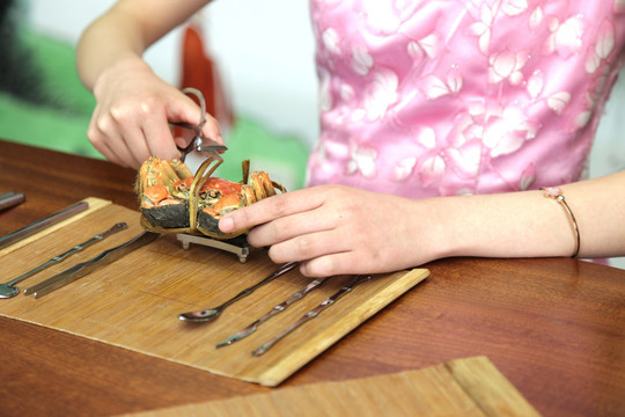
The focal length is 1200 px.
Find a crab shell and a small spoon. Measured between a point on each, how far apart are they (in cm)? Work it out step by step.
Crab shell: at (196, 197), depth ≈ 84.2 cm
Small spoon: at (245, 292), depth ≈ 80.9 cm
Gap in the image plane ≈ 7.4 cm
Depth gap = 84.2 - 80.9 = 3.3 cm
Total distance = sqrt(gap in the image plane^2 + depth gap^2) = sqrt(7.4^2 + 3.3^2) = 8.1 cm
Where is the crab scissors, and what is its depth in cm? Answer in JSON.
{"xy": [197, 129], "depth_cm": 95.6}
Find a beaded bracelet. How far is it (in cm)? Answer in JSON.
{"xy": [568, 212], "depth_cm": 89.6}
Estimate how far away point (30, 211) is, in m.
0.948
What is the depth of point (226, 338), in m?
0.753
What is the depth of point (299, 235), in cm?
83.3
